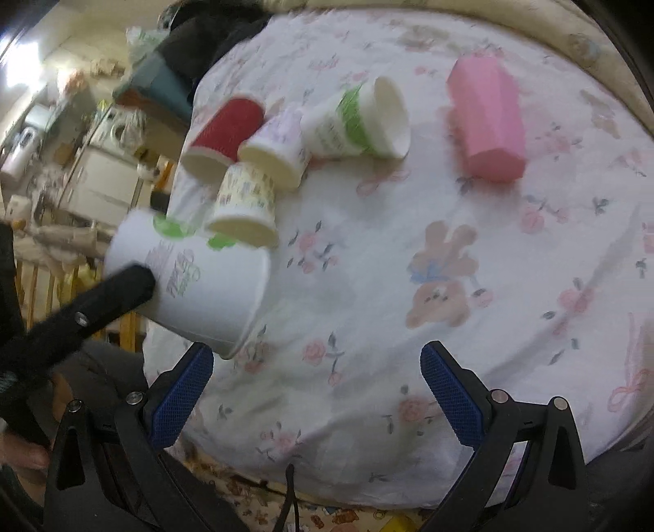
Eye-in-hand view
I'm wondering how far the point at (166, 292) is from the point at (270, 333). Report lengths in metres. Roughly 0.125 m.
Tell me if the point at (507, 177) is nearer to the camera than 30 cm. yes
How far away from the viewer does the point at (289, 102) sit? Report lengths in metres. It's roughly 0.294 m from the lens.
